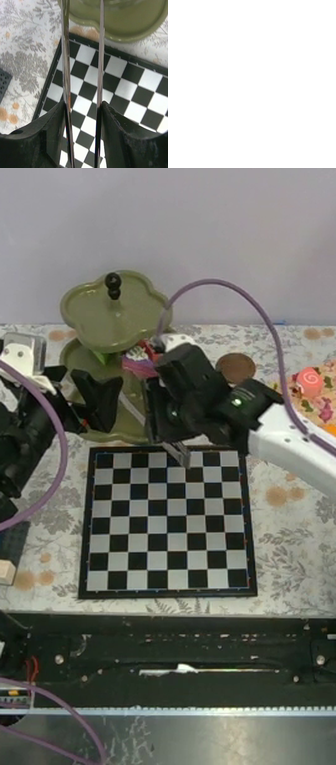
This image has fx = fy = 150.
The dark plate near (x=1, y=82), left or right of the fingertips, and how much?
Left 22.1 cm
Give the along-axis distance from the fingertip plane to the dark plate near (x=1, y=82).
18.7 cm
